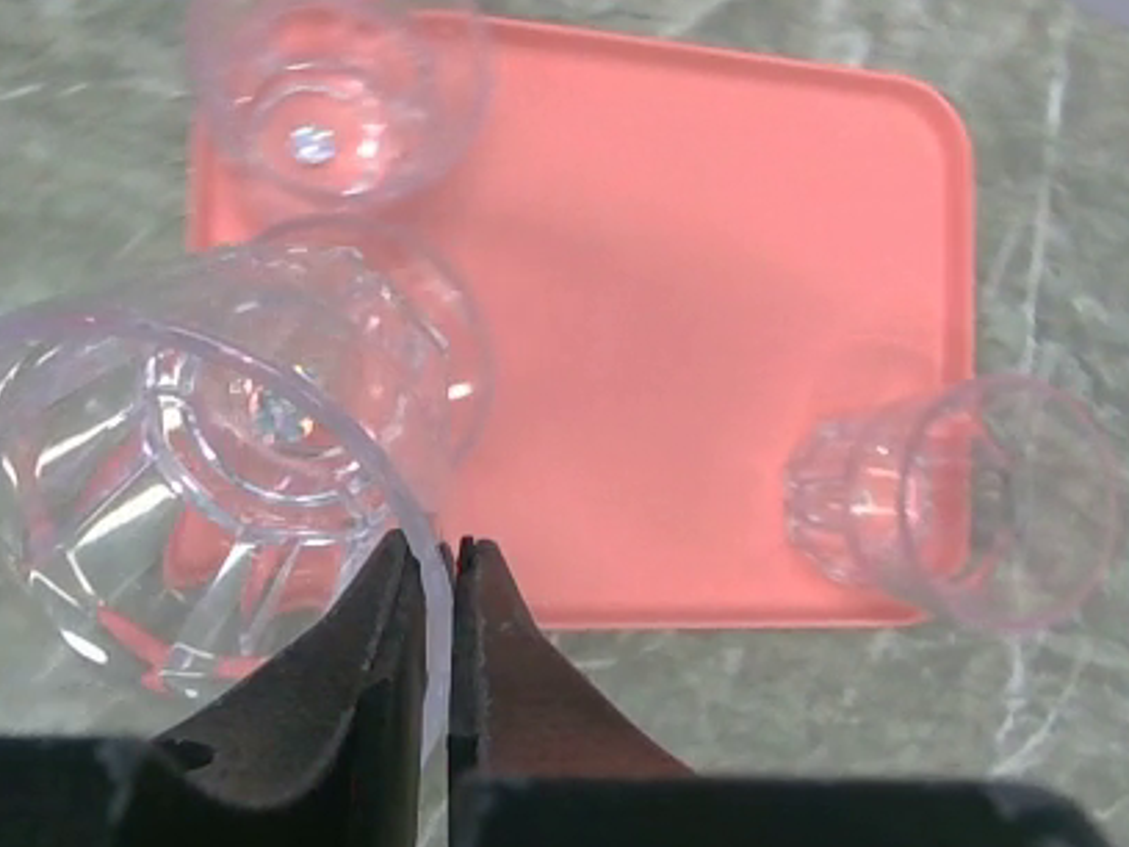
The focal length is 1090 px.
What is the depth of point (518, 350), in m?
0.400
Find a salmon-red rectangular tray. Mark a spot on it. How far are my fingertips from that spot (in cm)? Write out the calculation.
Where the fingertips would meet: pixel (448, 559), depth ≈ 14.9 cm
Salmon-red rectangular tray: pixel (676, 228), depth ≈ 41.7 cm
Forward = object depth - fingertip depth = 41.7 - 14.9 = 26.8 cm
Right of the fingertips ≈ 7.7 cm
Down from the fingertips ≈ -9.5 cm
Total distance = sqrt(forward^2 + right^2 + down^2) = sqrt(26.8^2 + 7.7^2 + (-9.5)^2) = 29.5 cm
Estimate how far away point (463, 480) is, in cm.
39.2
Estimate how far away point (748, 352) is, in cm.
42.2
